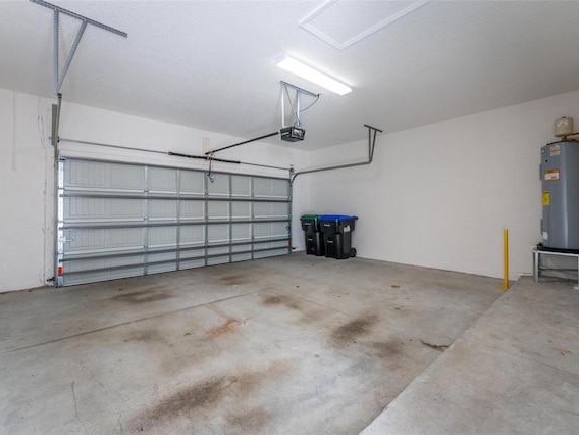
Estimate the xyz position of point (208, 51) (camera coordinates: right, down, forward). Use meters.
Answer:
(-0.92, -1.88, 3.05)

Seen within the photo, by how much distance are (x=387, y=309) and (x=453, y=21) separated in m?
3.08

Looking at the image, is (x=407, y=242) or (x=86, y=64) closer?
(x=86, y=64)

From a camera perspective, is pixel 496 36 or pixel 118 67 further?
pixel 118 67

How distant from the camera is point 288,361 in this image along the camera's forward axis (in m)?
2.19

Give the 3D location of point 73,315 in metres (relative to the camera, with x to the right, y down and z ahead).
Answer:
(-2.53, 1.15, 3.18)

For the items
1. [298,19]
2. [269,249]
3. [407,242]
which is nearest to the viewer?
[298,19]

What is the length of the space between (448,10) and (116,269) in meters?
5.95

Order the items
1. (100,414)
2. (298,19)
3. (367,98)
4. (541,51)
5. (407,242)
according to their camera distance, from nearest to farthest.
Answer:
(100,414), (298,19), (541,51), (367,98), (407,242)

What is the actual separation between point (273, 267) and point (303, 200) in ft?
9.23

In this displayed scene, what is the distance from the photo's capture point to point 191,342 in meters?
2.52

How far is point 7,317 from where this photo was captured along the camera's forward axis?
3.11 meters

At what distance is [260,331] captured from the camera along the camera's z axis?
274 centimetres

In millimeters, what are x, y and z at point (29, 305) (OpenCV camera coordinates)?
(-3351, 1136, 3486)

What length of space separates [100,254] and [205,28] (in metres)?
4.12

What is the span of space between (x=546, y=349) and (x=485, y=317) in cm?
61

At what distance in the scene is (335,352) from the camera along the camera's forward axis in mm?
2323

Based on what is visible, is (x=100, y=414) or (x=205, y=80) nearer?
(x=100, y=414)

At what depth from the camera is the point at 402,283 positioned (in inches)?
174

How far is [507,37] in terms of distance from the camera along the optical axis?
107 inches

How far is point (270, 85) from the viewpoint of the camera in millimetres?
3854

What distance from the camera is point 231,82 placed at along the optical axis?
380 centimetres

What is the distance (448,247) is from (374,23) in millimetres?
4345
